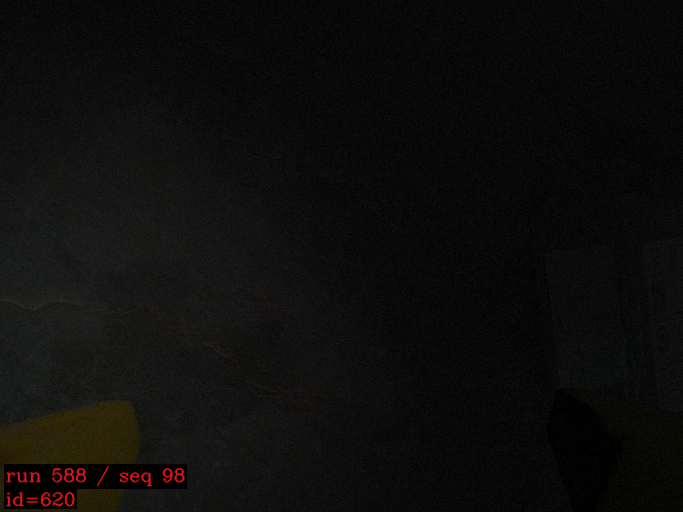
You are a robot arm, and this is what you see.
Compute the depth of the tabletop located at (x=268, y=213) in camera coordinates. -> approx. 0.178 m
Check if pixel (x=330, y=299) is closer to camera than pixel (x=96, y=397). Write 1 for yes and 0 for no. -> 0
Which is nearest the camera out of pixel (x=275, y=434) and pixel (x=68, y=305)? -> pixel (x=68, y=305)
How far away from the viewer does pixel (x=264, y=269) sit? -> approx. 0.176 m
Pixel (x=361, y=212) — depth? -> approx. 0.196 m
